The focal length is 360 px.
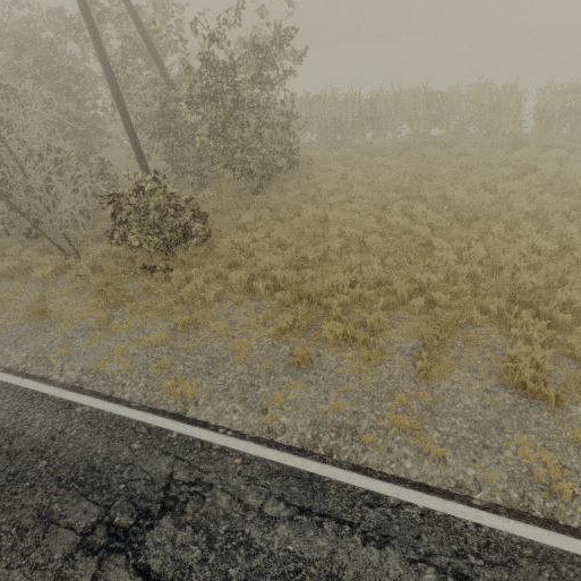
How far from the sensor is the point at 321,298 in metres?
8.07

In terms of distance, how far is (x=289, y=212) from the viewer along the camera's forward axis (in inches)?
459

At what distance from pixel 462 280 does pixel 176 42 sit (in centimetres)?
1334

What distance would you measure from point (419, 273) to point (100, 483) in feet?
23.4

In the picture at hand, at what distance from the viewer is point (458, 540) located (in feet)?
14.6

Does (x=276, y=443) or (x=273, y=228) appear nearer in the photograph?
(x=276, y=443)

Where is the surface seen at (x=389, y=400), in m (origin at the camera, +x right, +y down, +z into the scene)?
(1.70, 1.88, 6.22)

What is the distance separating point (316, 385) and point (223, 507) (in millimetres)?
2448

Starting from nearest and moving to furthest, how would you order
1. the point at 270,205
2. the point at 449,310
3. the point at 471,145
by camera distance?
the point at 449,310, the point at 270,205, the point at 471,145

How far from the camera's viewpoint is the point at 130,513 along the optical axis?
537 centimetres

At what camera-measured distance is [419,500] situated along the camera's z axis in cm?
488

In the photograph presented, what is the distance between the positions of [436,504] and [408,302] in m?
4.20

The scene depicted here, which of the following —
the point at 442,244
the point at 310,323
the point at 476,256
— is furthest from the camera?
the point at 442,244

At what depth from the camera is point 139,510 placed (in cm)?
538

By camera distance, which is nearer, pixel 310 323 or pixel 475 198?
pixel 310 323

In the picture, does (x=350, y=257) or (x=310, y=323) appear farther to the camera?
(x=350, y=257)

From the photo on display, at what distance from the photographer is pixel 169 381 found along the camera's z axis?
23.4ft

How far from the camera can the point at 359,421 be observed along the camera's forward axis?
603cm

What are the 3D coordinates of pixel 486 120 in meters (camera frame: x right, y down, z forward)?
(7.30, -6.32, 13.12)

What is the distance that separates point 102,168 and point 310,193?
783 cm

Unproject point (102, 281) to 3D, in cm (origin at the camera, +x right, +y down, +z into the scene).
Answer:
(-489, -25, 961)

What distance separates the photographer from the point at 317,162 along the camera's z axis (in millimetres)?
13500

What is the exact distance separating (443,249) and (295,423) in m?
5.70
